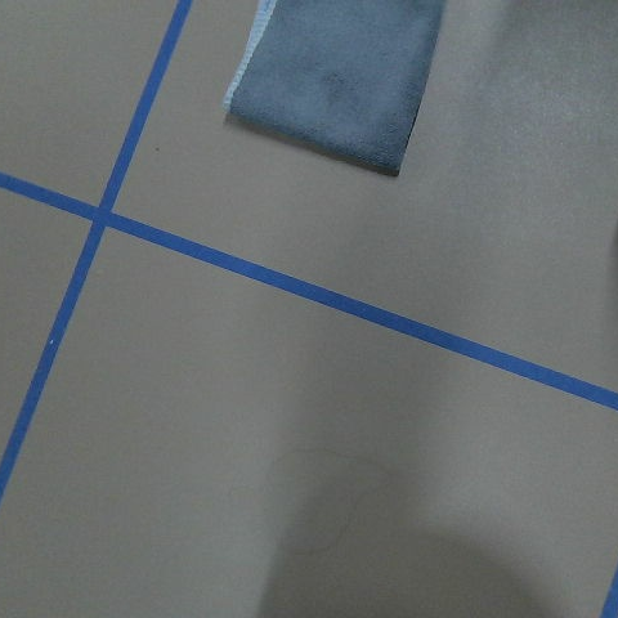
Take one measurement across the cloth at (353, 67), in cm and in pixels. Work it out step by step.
Actual size: about 12.3 cm
Opposite edges: (250, 34), (424, 90)
Apparent size = sqrt((424 - 250)^2 + (90 - 34)^2) = 183 px
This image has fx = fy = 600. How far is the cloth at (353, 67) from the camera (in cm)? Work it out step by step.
Distance from the camera = focal length * actual size / apparent size = 600 * 12.3 / 183 = 40.3 cm
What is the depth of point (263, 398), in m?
0.391
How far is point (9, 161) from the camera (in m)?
0.421
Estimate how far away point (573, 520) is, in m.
0.365
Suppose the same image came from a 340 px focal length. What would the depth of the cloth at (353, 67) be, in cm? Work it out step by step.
Distance from the camera = focal length * actual size / apparent size = 340 * 12.3 / 183 = 22.9 cm
